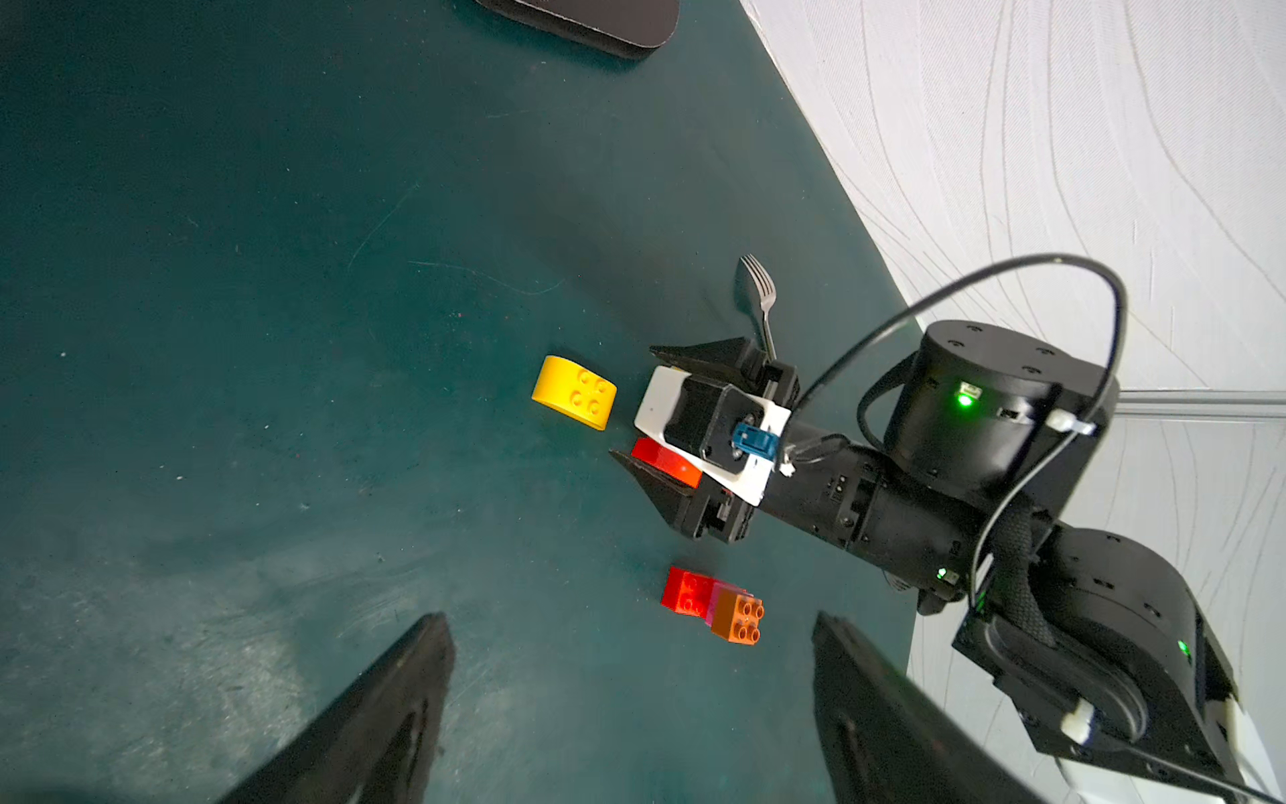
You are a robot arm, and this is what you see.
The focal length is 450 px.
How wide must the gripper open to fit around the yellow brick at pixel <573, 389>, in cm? 3.3cm
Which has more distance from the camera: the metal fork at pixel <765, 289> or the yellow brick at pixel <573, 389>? the metal fork
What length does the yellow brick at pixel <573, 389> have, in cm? 5.6cm
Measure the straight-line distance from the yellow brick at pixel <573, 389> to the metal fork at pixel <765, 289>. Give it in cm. 25.0cm
